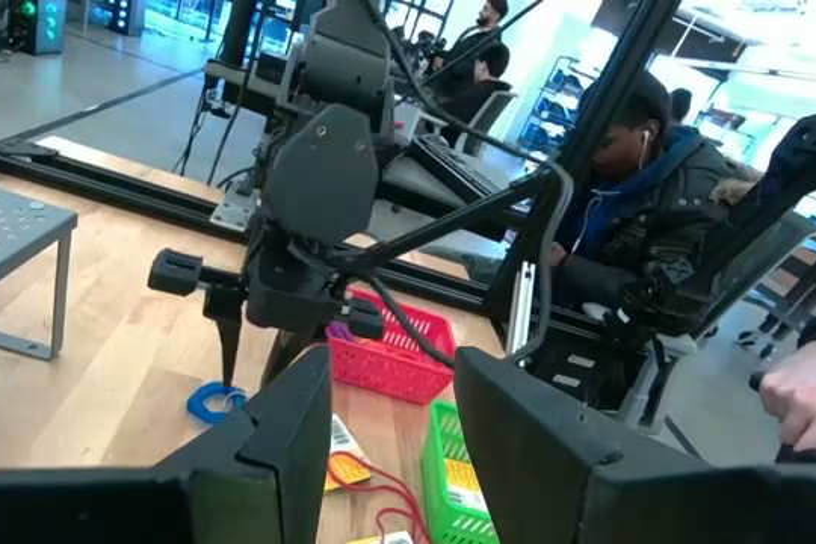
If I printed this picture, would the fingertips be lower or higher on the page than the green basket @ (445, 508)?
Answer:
Higher.
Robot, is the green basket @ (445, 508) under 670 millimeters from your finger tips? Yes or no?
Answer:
Yes.
